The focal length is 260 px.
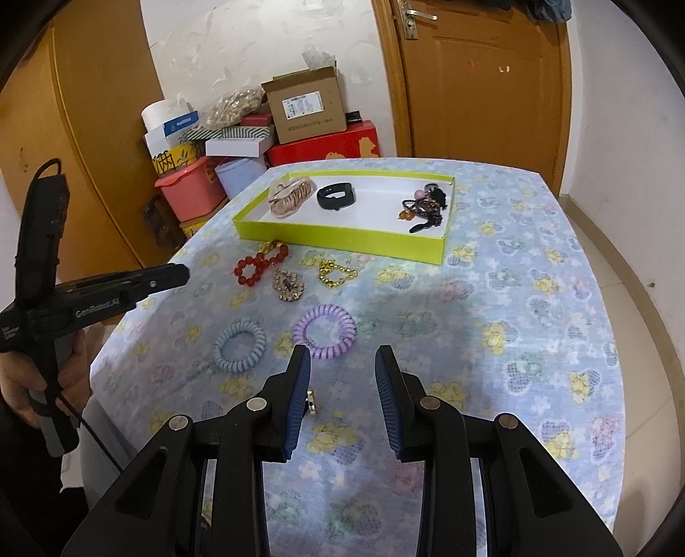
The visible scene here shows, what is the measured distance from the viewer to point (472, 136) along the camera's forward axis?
0.88 m

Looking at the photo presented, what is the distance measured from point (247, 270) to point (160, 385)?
0.553 feet

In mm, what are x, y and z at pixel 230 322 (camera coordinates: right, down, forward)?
(-112, 35, 248)

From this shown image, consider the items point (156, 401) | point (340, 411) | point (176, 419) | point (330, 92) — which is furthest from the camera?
point (330, 92)

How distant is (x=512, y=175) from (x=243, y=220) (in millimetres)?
453

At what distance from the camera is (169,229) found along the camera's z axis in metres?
0.85

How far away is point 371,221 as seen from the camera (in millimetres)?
321

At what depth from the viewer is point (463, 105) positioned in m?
0.78

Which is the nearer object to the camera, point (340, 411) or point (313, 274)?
point (340, 411)

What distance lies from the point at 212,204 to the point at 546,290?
1032mm

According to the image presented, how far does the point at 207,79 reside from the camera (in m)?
0.73

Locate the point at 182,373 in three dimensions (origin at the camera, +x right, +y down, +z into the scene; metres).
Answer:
(-0.155, 0.084, 0.212)

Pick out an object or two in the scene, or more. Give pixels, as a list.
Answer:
- small ring [311, 402]

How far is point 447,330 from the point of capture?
0.651ft

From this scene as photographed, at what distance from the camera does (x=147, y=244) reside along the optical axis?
767 millimetres

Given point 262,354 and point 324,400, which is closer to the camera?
point 324,400

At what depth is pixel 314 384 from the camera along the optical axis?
7.44 inches

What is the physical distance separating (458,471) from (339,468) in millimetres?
122
